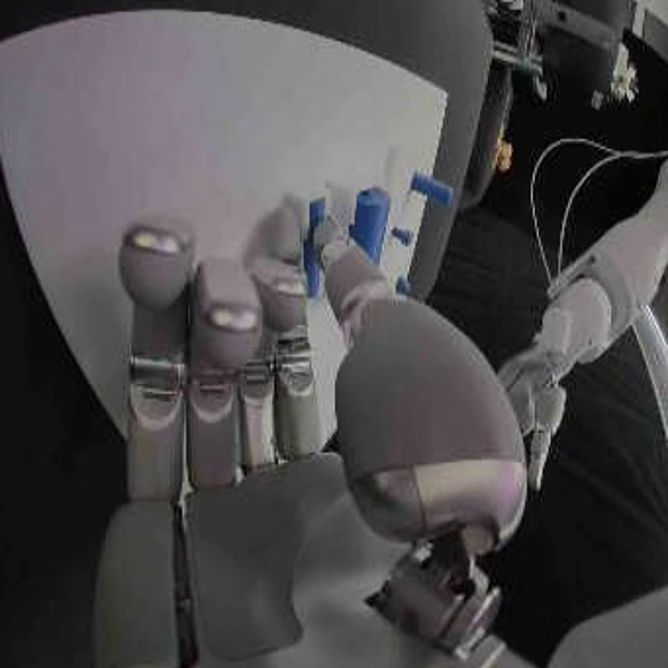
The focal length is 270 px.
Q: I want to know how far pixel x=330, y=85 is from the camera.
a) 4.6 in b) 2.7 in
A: a) 4.6 in
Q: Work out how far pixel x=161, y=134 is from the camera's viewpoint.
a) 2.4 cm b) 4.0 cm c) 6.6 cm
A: c) 6.6 cm
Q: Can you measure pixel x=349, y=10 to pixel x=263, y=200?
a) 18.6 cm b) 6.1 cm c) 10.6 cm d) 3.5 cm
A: c) 10.6 cm
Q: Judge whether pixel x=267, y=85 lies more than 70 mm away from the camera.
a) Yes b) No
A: a) Yes
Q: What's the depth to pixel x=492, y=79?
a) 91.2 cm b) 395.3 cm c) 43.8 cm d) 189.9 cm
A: a) 91.2 cm
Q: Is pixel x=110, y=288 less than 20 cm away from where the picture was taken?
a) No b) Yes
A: b) Yes
